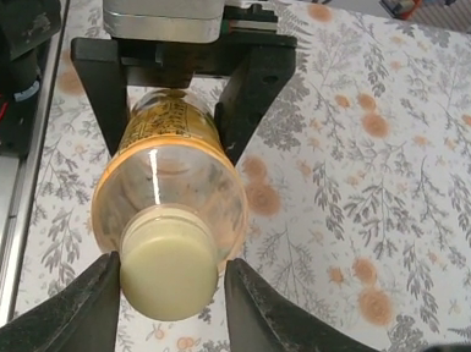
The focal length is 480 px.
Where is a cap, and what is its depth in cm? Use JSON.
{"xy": [168, 247], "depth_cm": 13.9}
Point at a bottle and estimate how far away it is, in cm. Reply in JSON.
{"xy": [168, 207], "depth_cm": 15.6}
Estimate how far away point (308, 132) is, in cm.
62.8
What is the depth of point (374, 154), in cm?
63.4
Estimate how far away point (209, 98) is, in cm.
62.2
